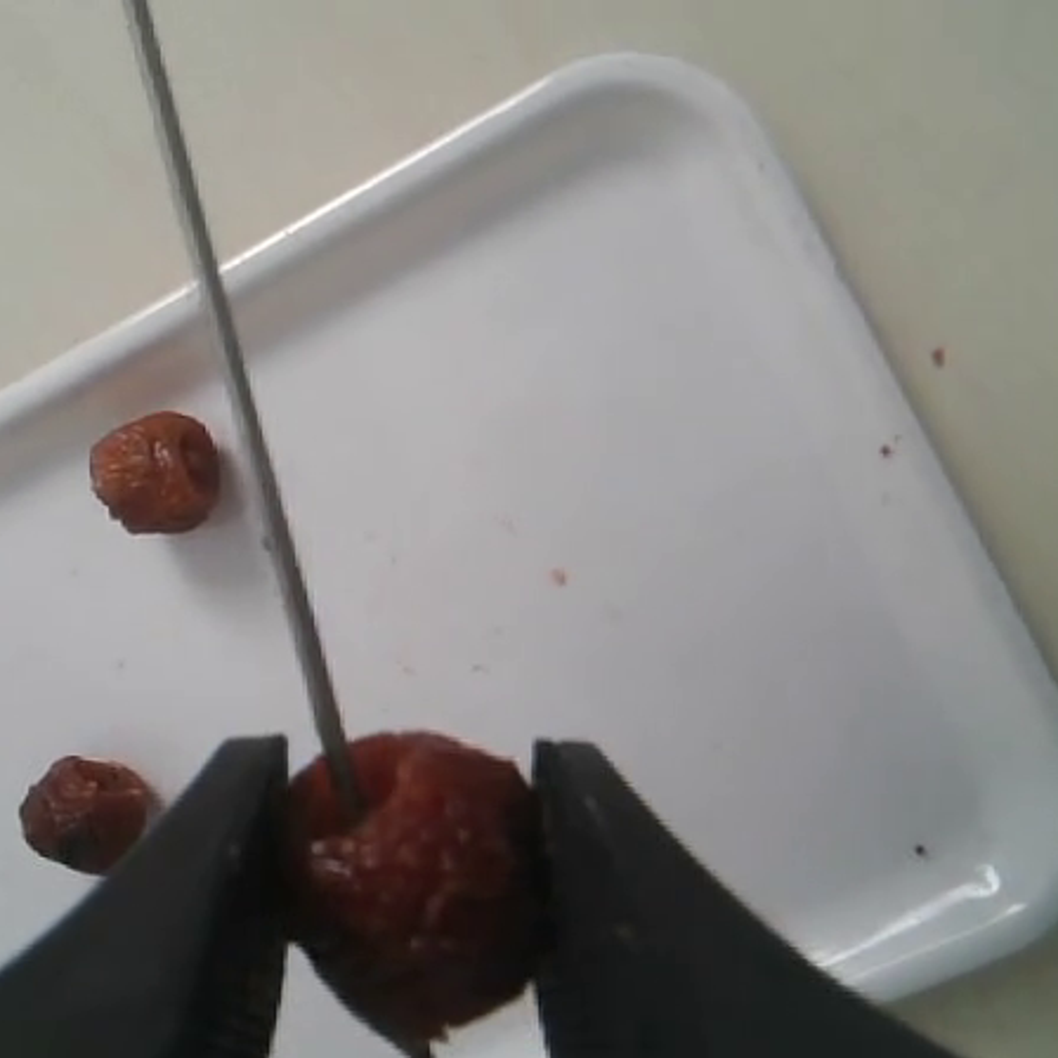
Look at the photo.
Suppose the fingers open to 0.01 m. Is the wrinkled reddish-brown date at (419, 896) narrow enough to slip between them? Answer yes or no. No.
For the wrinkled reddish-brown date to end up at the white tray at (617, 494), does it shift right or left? Right.
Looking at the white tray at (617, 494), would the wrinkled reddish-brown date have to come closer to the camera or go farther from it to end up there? Farther.
